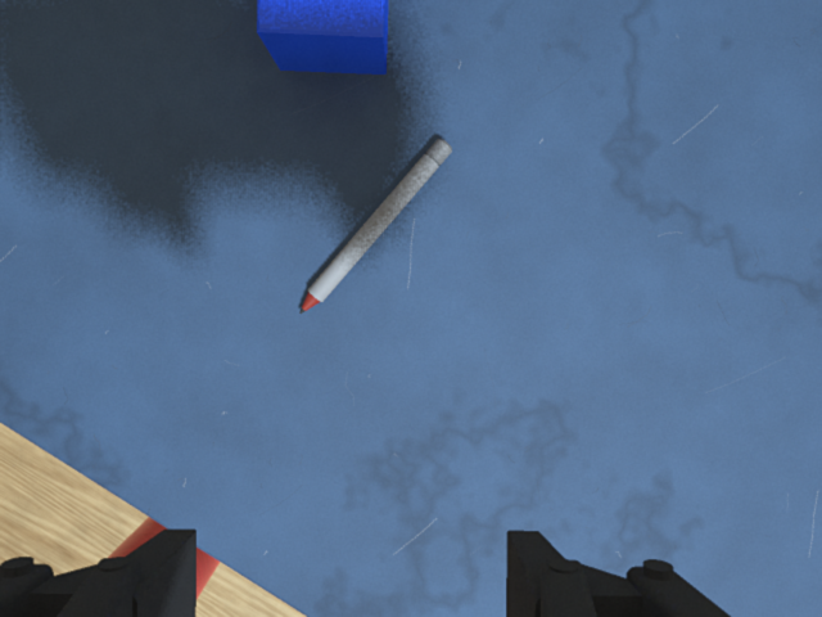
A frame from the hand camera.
closer to TCP (the pen/the spot at pixel (695, 129)) = pen
the spot at pixel (782, 70) left or right of hand = right
TCP correction for the spot at pixel (136, 158) (millimetres; count left and up as positive) = [102, 116]
in-hand camera vertical offset from the gripper axis to the spot at pixel (782, 70) (millimetres; positive means up) = 154
